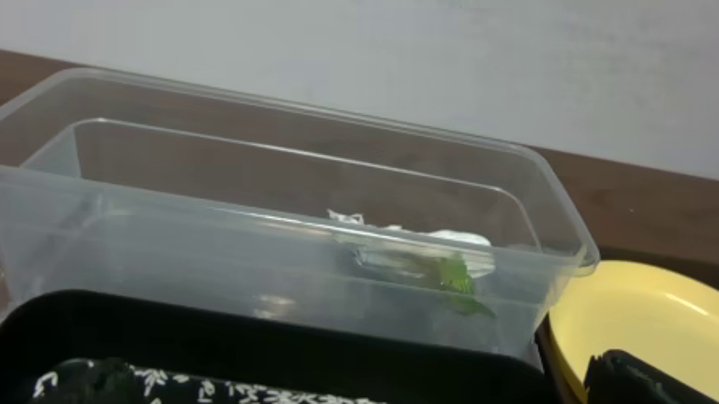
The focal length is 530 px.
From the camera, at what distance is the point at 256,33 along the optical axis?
1.837 ft

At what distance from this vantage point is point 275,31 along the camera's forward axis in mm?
558

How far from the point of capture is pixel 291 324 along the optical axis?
27.6 cm

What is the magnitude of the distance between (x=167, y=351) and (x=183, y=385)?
19 mm

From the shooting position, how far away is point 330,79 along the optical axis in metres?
0.584

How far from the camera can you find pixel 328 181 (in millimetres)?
368

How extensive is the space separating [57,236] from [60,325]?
44 millimetres

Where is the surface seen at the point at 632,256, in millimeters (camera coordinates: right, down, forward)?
(234, 46, 449)

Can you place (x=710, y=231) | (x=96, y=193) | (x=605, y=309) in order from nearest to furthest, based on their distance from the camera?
(x=96, y=193), (x=605, y=309), (x=710, y=231)

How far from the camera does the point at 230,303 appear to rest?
0.269 m

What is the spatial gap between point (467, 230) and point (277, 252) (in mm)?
177

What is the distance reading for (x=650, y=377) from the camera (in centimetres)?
7.9

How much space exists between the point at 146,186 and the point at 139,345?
138 mm

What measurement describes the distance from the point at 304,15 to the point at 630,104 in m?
0.375

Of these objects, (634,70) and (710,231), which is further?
(634,70)

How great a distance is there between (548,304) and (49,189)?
24.2cm

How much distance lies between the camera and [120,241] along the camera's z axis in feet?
0.817

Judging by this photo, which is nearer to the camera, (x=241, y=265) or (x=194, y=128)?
(x=241, y=265)

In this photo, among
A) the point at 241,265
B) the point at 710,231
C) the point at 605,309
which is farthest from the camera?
the point at 710,231

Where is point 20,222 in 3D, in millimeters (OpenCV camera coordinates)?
(-160, 9, 245)

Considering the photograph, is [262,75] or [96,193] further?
[262,75]

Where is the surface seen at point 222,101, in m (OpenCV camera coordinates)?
(-0.089, -0.066, 0.339)

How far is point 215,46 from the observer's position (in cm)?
56.9
